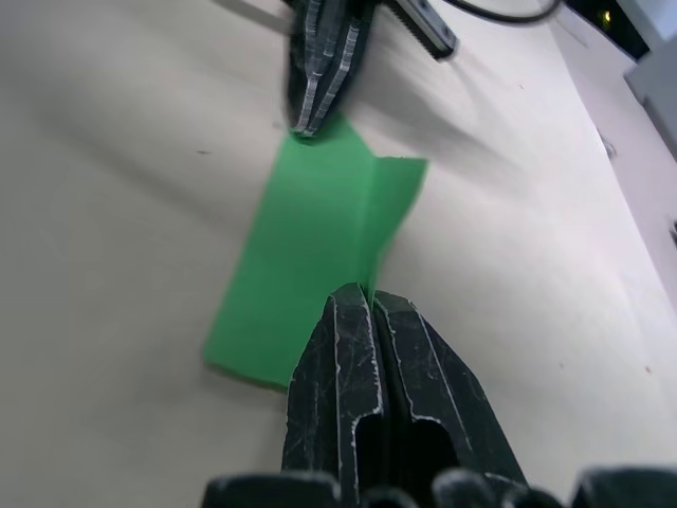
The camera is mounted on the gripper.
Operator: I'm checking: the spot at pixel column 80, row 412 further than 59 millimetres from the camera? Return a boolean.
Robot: true
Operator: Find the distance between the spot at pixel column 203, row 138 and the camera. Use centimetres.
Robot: 12 centimetres
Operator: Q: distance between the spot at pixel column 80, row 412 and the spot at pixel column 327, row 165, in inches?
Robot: 4 inches
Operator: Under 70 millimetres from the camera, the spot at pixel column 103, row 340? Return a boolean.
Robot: false
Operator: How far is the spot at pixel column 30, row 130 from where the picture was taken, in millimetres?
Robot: 98 millimetres
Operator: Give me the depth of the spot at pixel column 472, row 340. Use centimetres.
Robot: 14 centimetres
